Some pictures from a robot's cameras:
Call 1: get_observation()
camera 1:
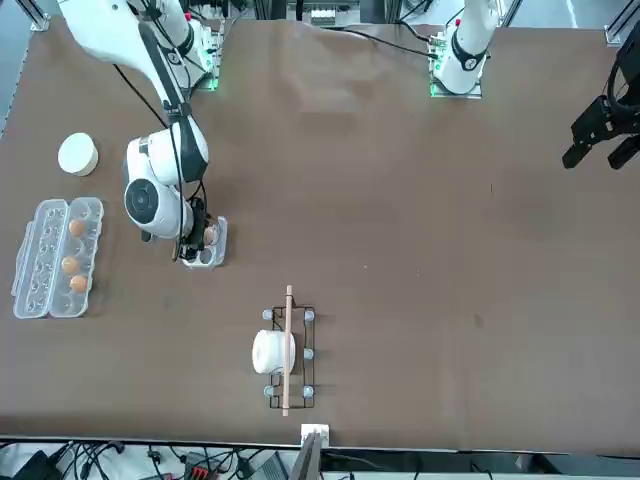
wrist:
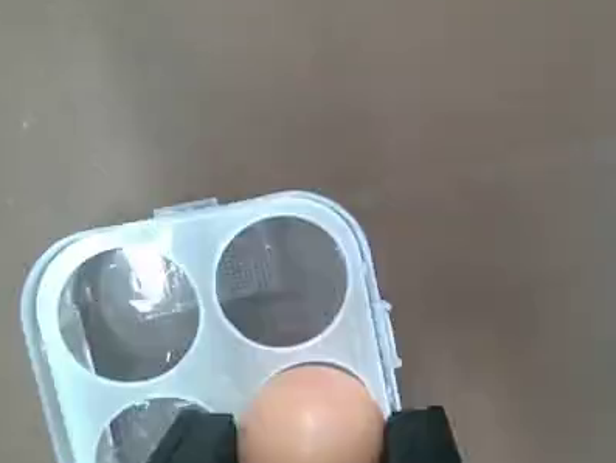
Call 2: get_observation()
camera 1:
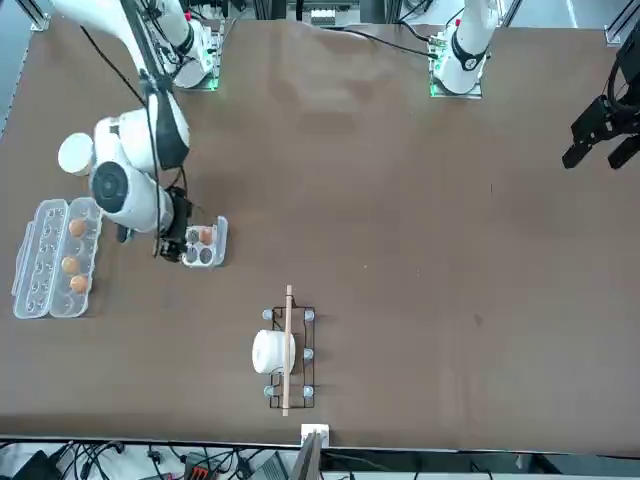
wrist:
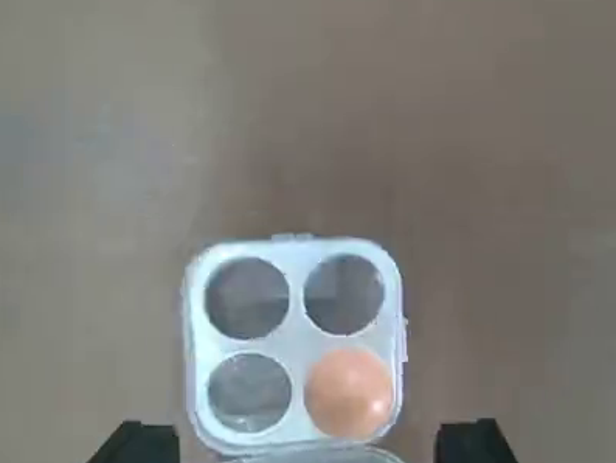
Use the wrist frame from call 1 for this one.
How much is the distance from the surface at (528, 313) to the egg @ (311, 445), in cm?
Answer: 13.2
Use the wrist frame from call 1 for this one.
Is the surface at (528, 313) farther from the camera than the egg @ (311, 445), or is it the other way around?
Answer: surface at (528, 313)
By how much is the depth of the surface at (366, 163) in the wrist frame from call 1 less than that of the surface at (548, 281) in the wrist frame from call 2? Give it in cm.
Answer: 11.3
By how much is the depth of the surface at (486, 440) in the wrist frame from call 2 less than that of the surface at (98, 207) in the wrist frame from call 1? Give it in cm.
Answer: 8.7
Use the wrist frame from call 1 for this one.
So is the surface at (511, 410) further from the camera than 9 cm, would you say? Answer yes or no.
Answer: yes
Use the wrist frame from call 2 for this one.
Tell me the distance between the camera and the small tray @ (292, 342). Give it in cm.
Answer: 28.4
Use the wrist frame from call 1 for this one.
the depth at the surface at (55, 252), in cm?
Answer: 17.4
